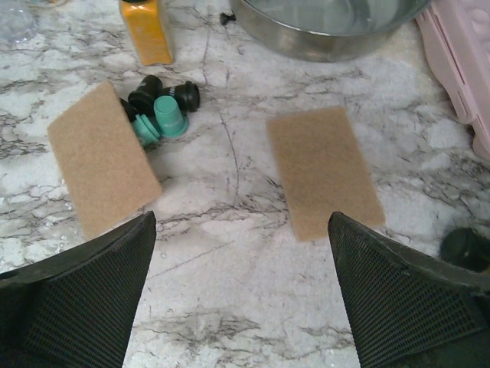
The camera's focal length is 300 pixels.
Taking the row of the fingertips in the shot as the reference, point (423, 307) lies below it.
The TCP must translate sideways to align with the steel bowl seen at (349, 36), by 4.3 in to the right.
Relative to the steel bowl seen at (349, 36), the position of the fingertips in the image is lower.
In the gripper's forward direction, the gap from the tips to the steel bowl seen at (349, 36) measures 8.9 in.
